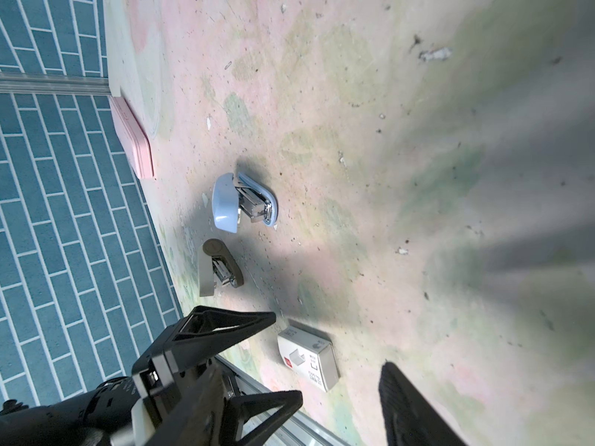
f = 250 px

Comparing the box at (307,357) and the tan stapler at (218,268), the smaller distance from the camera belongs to the box.
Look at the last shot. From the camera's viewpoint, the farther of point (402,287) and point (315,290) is point (315,290).
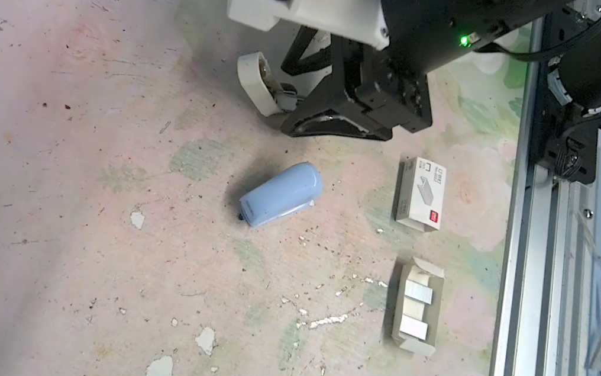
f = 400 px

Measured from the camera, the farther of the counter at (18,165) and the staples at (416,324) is the staples.
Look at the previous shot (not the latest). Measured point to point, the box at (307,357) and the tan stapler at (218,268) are 6.2 inches apart.
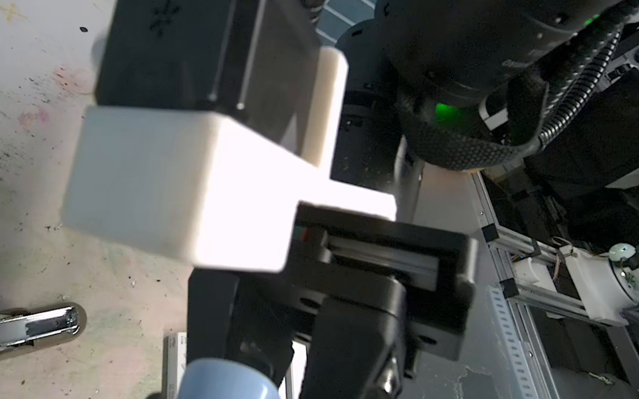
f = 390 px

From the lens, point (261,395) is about 3.4 inches away.
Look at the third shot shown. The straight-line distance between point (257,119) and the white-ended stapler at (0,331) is 11.7 inches.
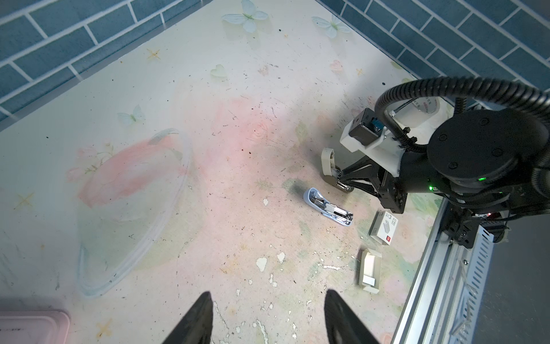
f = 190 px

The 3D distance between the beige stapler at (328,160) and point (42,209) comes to 18.0 inches.
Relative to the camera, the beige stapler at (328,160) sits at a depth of 13.3 inches.
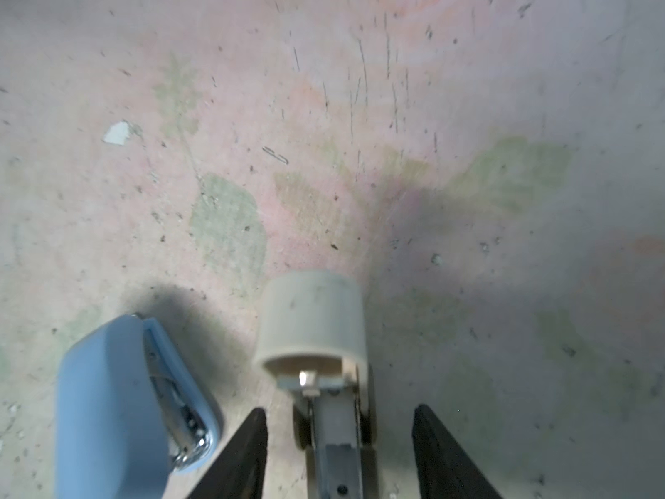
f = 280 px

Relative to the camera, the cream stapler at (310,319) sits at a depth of 1.9 inches.
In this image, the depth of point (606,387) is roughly 4.2 inches.
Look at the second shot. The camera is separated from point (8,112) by 10.6 inches.
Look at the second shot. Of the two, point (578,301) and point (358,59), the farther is point (578,301).
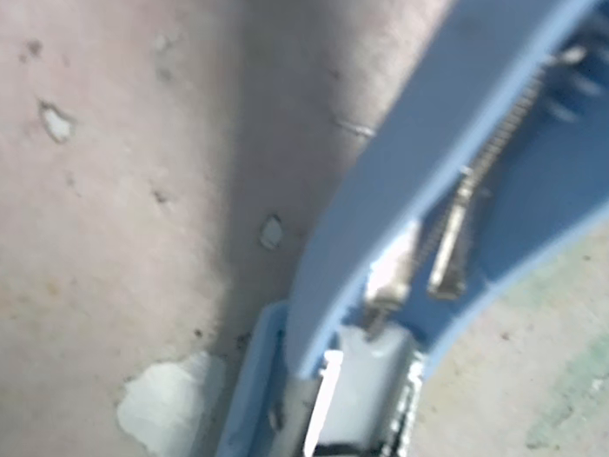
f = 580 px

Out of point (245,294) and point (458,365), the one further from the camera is point (458,365).
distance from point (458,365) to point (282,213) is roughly 2.0 inches
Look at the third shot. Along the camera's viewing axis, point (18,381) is 10.1 inches out.
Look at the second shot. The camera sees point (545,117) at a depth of 16.8 inches.
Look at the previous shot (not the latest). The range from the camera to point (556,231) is 4.4 inches.
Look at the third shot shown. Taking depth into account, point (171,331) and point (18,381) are 4.7 inches apart.
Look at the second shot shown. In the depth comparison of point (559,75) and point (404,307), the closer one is point (404,307).
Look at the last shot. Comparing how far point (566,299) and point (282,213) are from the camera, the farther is point (566,299).
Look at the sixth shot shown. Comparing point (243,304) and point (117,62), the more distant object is point (243,304).
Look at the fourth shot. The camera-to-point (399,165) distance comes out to 10.2 inches.
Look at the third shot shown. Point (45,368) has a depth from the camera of 10.6 inches.
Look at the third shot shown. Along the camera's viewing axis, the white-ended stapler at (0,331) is 9.6 inches out.
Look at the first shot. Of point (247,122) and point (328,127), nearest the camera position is point (328,127).
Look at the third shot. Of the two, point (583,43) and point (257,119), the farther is point (583,43).
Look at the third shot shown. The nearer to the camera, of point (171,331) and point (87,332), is point (87,332).
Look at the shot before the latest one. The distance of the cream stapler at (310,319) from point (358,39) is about 4.7 inches.
